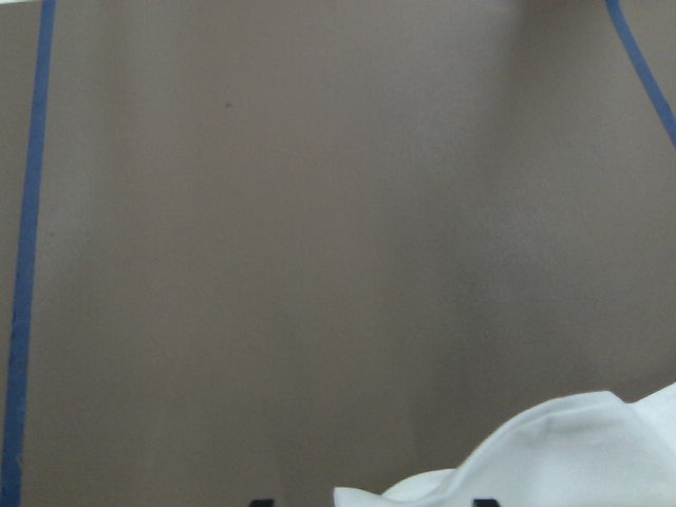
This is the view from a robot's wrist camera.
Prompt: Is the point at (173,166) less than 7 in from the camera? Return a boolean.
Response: false

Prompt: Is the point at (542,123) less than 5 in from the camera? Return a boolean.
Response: false

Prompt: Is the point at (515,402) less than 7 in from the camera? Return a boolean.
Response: false

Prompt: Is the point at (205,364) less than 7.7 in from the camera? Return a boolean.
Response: false

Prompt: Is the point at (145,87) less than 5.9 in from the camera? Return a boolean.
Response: false

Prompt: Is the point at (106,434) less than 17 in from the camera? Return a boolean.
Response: true

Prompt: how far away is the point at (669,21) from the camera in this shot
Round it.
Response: 14 in

